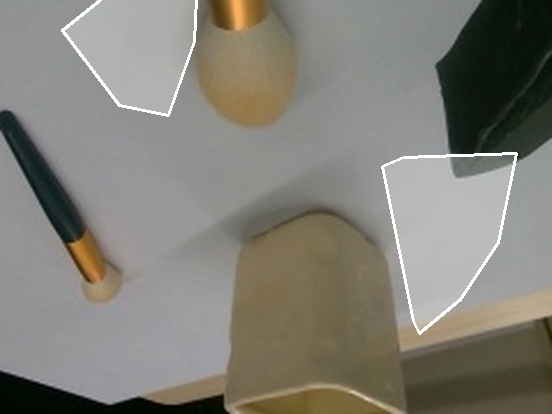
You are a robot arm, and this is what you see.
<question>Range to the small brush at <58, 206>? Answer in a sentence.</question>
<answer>The depth of the small brush at <58, 206> is 29.5 centimetres.</answer>
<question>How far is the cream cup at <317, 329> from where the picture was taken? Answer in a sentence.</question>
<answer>In this image, the depth of the cream cup at <317, 329> is roughly 25.8 centimetres.</answer>
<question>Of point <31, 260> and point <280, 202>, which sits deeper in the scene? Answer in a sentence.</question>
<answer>Comparing point <31, 260> with point <280, 202>, the object at greater depth is point <31, 260>.</answer>
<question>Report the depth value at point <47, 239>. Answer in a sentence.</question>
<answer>The estimated depth of point <47, 239> from the camera is 34.9 centimetres.</answer>
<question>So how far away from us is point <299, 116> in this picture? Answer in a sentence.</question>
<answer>The estimated depth of point <299, 116> from the camera is 25.0 centimetres.</answer>
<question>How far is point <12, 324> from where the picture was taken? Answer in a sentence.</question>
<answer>From the viewpoint of this photo, point <12, 324> is 47.2 centimetres away.</answer>
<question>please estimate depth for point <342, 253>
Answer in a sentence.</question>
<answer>Looking through the camera, point <342, 253> is about 29.0 centimetres away.</answer>
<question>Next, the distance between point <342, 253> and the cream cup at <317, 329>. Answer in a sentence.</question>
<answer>The real-world distance between point <342, 253> and the cream cup at <317, 329> is approximately 5.1 centimetres.</answer>
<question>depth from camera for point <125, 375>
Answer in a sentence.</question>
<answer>Point <125, 375> is at a depth of 57.7 centimetres.</answer>
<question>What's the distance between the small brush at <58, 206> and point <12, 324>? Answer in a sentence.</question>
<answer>The distance from the small brush at <58, 206> to point <12, 324> is 24.2 centimetres.</answer>
